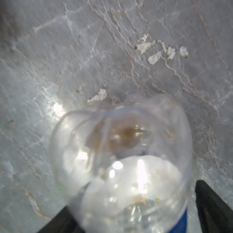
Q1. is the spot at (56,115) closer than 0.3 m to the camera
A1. yes

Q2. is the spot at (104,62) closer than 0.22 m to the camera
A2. yes

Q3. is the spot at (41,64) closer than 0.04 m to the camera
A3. no

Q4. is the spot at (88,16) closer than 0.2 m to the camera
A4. yes

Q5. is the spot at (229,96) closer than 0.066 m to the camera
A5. no

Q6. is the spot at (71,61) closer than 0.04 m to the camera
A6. no

